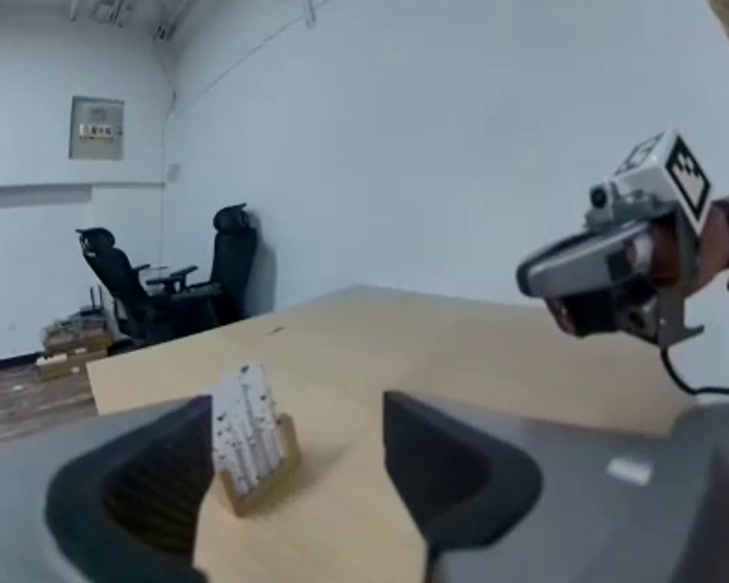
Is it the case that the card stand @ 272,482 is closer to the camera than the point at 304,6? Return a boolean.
True

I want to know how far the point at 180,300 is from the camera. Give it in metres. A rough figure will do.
1.01 m.

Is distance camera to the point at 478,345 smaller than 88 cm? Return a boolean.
True

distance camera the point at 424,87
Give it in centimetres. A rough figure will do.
87 cm.

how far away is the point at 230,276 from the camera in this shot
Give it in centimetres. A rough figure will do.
140 cm.

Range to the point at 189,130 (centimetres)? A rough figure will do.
169 cm.

